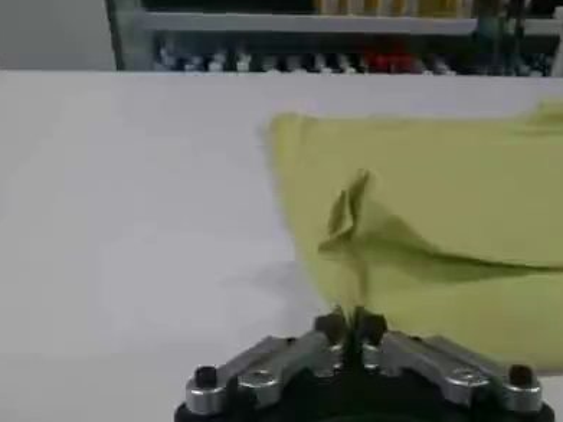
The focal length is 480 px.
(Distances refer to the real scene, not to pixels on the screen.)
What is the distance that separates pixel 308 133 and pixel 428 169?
0.108 metres

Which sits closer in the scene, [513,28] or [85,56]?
[513,28]

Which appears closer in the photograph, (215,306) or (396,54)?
(215,306)

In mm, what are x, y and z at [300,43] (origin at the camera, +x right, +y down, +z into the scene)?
(58, -499, 1410)

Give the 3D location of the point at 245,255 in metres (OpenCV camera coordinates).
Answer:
(-0.021, 0.026, 0.284)

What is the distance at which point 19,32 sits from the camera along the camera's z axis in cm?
175.0

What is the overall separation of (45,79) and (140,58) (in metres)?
0.759

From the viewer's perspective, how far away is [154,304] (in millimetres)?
252

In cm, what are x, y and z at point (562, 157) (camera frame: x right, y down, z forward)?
(23.3, -4.4, 37.6)

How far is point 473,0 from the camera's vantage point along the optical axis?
46.99 inches

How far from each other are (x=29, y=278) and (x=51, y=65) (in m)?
1.795

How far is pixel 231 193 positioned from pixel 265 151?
6.9cm

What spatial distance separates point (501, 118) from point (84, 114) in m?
0.397

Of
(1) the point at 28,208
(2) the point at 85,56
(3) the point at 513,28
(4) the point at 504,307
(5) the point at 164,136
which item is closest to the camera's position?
(4) the point at 504,307

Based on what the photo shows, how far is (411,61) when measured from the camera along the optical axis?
4.281ft

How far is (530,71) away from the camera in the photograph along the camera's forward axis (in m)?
1.228

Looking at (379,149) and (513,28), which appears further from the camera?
(513,28)

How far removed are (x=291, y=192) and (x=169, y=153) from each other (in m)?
0.115

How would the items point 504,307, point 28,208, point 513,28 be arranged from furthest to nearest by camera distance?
1. point 513,28
2. point 28,208
3. point 504,307

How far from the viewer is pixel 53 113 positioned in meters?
0.454

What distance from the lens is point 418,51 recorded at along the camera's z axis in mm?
1393

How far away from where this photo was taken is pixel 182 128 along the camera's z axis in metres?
0.429

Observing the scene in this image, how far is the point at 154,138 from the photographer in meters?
0.412
